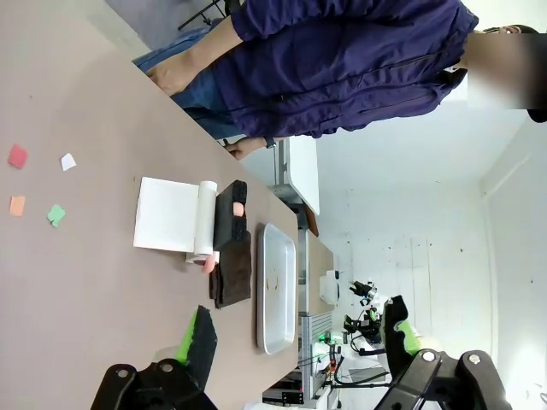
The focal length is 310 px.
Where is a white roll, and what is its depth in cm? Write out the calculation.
Pixel: (208, 187)
Edge pixels: (202, 253), (207, 181)
Apparent size = sqrt((207 - 202)**2 + (253 - 181)**2) = 72 px
True size ~ 10.5 cm
Depth = focal length * true size / apparent size = 310 * 10.5 / 72 = 45.2 cm
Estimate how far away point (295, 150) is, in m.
1.330
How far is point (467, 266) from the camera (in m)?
3.235
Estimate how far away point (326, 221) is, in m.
4.142
